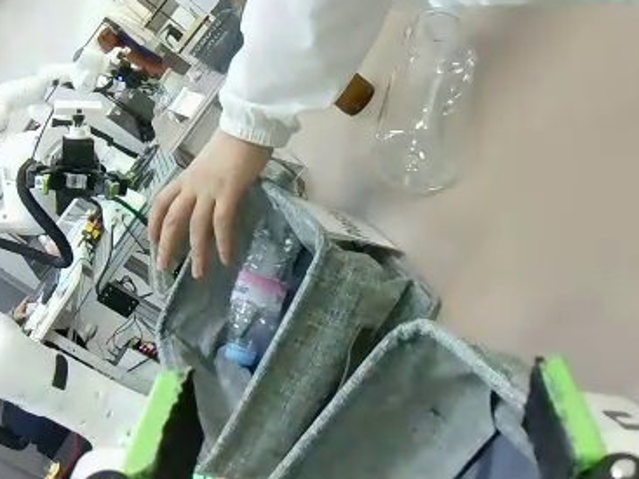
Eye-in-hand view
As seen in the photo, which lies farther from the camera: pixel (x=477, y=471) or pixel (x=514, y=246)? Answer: pixel (x=514, y=246)
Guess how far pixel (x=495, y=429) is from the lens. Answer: 0.356 m
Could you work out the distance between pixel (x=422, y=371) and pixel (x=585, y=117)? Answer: 0.243 m
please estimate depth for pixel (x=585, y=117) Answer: 0.455 m
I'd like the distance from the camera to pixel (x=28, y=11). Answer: 4.855 m
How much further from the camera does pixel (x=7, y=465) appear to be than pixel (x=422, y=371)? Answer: 3.419 m
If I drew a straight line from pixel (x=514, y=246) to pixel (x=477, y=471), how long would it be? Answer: 0.173 m
